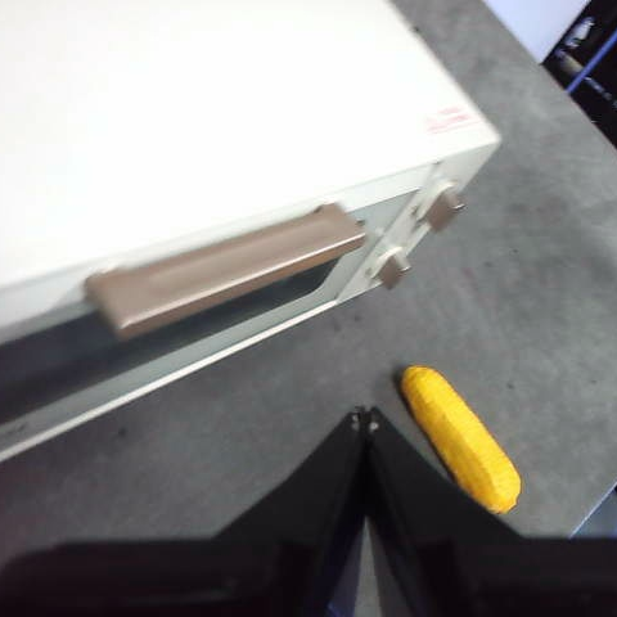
Gust hitting the beige handle on its centre-facing side: would it move right or left in the photo?
left

If you numbered the beige handle and the yellow corn from right to left, which would get number 1: the yellow corn or the beige handle?
the yellow corn

With equal real widths, which would appear wider in the image: the yellow corn or the beige handle?
the beige handle

